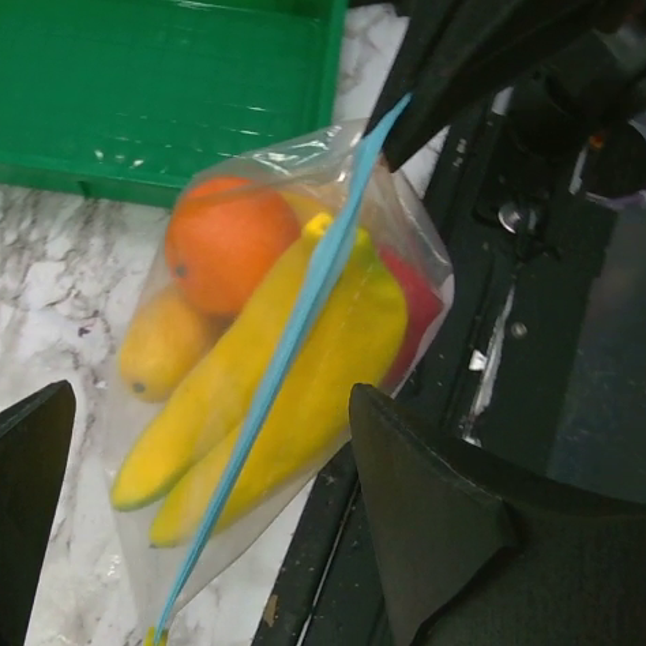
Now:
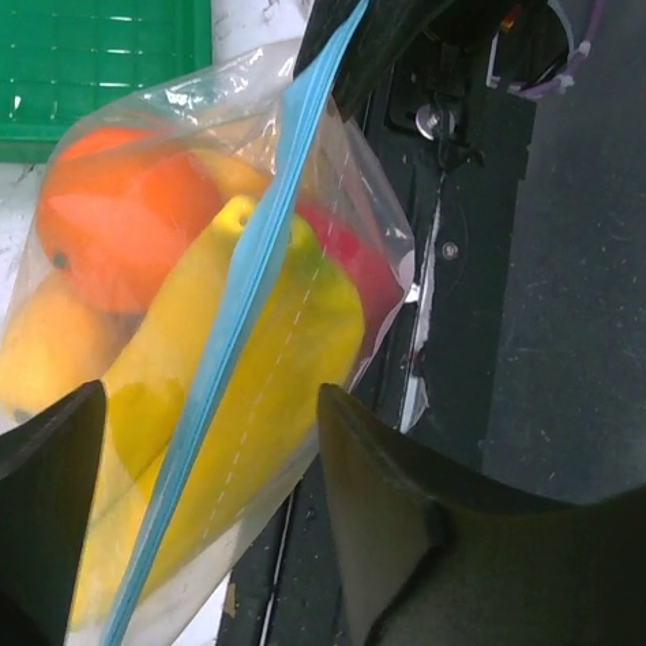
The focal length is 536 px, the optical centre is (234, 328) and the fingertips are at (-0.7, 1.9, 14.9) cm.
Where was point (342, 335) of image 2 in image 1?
[387, 321]
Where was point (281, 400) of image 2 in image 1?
[338, 369]
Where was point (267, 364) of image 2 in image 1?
[329, 339]
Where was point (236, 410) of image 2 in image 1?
[302, 379]
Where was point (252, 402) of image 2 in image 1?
[315, 371]
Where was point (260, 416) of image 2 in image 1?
[322, 381]
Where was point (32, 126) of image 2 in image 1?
[178, 178]
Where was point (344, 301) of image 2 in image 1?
[391, 293]
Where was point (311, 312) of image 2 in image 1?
[365, 297]
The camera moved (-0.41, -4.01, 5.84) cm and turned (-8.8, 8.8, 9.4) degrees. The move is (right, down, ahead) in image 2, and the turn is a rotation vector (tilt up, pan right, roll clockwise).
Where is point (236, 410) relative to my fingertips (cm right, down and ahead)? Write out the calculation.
In image 1: (302, 379)
Lens distortion: small
Corrected for the turn = (302, 379) rotated by (8.8, -8.8, -9.4) degrees = (220, 292)
Disparity in y = 292 - 410 = -118 px
Pixels from centre = 292 - 328 = -36 px
Depth = (focal length × move down - pixels from centre × move ahead) / disparity = (536 × (-4.01) - (-36) × 5.84) / (-118) = (-2149.36 - (-210.24)) / (-118) = -1939.12 / (-118) = 16.4 cm
Right of the camera = (x - centre x) × depth / focal length = (236 - 234) × 16.4 / 536 = 0.1 cm
Down from the camera = (y - centre y) × depth / focal length = (410 - 328) × 16.4 / 536 = 2.5 cm
Offset = (right, down, depth) - fingertips = (0.1, 2.5, 16.4) - (-0.7, 1.9, 14.9) = (0.8, 0.6, 1.5) cm
Between the fingers? maybe
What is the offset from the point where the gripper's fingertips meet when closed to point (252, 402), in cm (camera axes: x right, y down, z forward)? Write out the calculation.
In image 1: (315, 371)
Lens distortion: small
Corrected for the turn = (315, 371) rotated by (8.8, -8.8, -9.4) degrees = (231, 282)
Disparity in y = 282 - 402 = -120 px
Pixels from centre = 282 - 328 = -46 px
Depth = (focal length × move down - pixels from centre × move ahead) / disparity = (536 × (-4.01) - (-46) × 5.84) / (-120) = (-2149.36 - (-268.64)) / (-120) = -1880.72 / (-120) = 15.7 cm
Right of the camera = (x - centre x) × depth / focal length = (252 - 234) × 15.7 / 536 = 0.5 cm
Down from the camera = (y - centre y) × depth / focal length = (402 - 328) × 15.7 / 536 = 2.2 cm
Offset = (right, down, depth) - fingertips = (0.5, 2.2, 15.7) - (-0.7, 1.9, 14.9) = (1.2, 0.3, 0.8) cm
Between the fingers? yes
